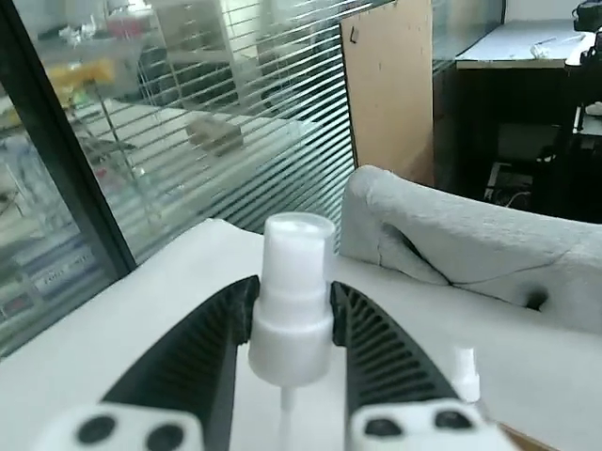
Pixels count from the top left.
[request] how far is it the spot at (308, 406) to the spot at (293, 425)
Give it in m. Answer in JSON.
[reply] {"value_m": 0.024}
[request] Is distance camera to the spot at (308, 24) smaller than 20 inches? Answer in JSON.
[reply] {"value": false}
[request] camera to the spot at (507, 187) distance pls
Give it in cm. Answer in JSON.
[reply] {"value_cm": 171.9}
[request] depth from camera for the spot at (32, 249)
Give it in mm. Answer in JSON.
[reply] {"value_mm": 592}
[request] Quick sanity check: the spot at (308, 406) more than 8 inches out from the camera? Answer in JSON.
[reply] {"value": true}
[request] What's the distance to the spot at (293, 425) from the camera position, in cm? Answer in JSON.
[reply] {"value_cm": 42.9}
